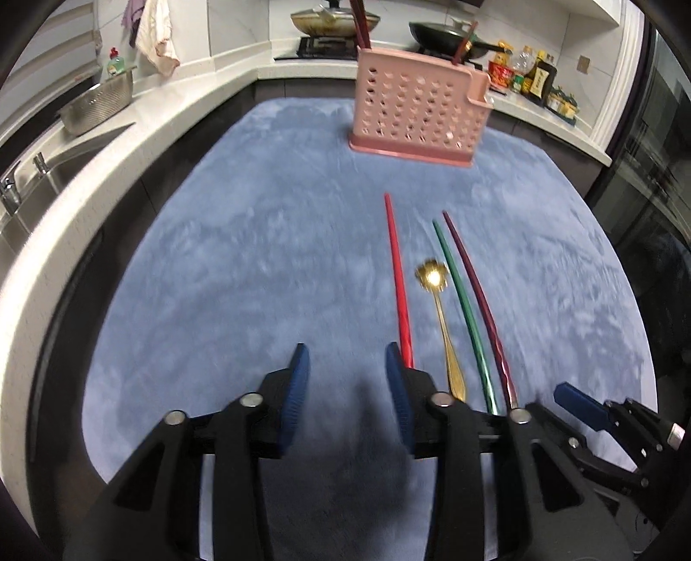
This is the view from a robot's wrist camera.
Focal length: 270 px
Q1. nearer the camera? the blue cloth @ (242, 268) or the pink perforated holder @ (416, 115)
a) the pink perforated holder b) the blue cloth
A1. b) the blue cloth

Q2. What is the depth value of the red chopstick @ (397, 281)?
a) 0.217 m b) 0.124 m
A2. a) 0.217 m

Q3. Estimate the camera's range to the gold spoon @ (445, 340).
a) 0.975 m b) 0.566 m c) 0.191 m d) 0.329 m
A3. c) 0.191 m

Q4. Which of the white counter @ (143, 129) and the maroon chopstick @ (480, 297) is the camera farther from?
a) the white counter b) the maroon chopstick
A4. a) the white counter

Q5. how far away is the red chopstick @ (397, 281) from pixel (384, 256)
a) 0.077 m b) 0.046 m c) 0.128 m d) 0.028 m
A5. d) 0.028 m

Q6. Quick one: pixel (274, 229) or pixel (507, 108), which is farther out from the camera?
a) pixel (274, 229) b) pixel (507, 108)
A6. b) pixel (507, 108)

